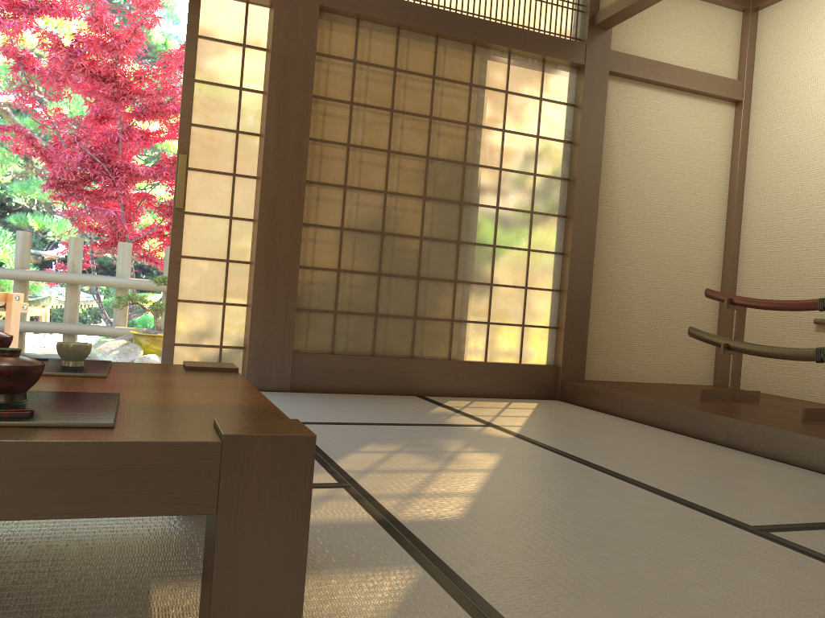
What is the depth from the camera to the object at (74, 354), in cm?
163.5
